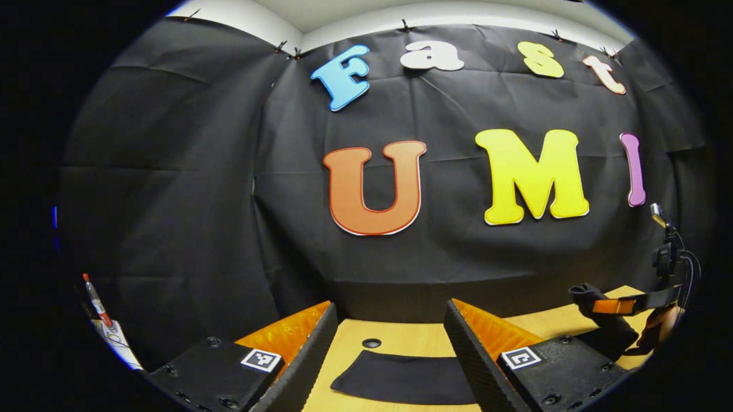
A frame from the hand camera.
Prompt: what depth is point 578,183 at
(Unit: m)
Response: Estimated at 0.389 metres.

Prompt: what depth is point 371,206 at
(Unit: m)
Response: Estimated at 0.597 metres.

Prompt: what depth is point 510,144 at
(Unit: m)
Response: Estimated at 0.470 metres.

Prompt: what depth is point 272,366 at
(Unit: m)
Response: Estimated at 0.058 metres.

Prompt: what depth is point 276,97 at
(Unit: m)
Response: Estimated at 0.738 metres.

